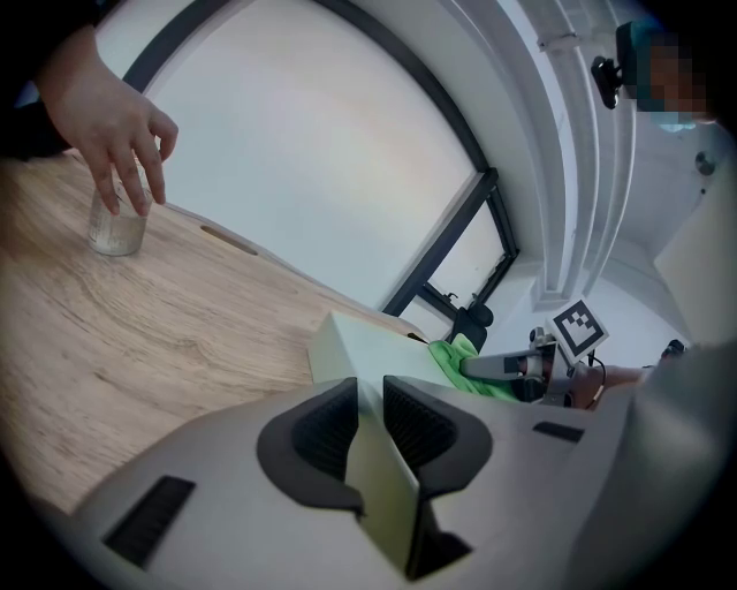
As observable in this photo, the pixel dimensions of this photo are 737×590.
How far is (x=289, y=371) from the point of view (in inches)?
5.65

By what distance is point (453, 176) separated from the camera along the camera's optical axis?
0.80m

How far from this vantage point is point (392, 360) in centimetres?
15.7

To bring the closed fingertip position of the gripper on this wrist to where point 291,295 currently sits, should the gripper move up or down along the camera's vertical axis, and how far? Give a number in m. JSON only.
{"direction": "up", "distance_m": 0.053}

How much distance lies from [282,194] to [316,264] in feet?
1.08

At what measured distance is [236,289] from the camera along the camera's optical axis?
0.18 meters

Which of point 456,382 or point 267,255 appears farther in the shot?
point 267,255

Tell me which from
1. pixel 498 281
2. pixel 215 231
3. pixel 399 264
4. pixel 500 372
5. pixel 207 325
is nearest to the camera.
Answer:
pixel 207 325

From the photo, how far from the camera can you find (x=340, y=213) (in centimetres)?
70.4

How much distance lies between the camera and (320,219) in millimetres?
686

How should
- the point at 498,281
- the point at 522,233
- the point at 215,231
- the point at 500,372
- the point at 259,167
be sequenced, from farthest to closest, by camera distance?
the point at 498,281
the point at 522,233
the point at 259,167
the point at 215,231
the point at 500,372

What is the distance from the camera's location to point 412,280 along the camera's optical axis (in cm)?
96.1

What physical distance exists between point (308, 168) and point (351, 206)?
0.778 feet

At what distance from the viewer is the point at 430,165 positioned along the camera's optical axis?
72.6cm

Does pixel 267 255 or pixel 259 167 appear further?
pixel 259 167

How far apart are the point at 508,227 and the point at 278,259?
152.9 cm

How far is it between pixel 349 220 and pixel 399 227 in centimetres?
26.2

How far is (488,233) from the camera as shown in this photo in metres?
1.08

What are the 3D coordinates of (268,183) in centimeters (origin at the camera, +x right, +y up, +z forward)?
(-37.0, 42.1, 54.1)

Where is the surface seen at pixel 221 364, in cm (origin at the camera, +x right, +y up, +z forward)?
(-10.8, -5.2, 10.2)

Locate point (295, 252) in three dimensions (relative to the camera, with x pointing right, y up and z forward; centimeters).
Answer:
(-31.0, 18.3, 71.2)

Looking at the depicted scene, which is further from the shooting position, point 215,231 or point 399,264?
point 399,264

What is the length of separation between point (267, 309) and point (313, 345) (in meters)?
0.08

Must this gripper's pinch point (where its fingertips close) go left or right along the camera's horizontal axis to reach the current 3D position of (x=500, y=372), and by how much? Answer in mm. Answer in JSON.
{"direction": "right", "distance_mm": 153}

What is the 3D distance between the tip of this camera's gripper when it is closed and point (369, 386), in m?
0.02

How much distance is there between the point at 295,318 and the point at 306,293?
98 millimetres

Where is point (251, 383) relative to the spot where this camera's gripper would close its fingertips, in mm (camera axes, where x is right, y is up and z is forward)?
(-95, -13, -1)
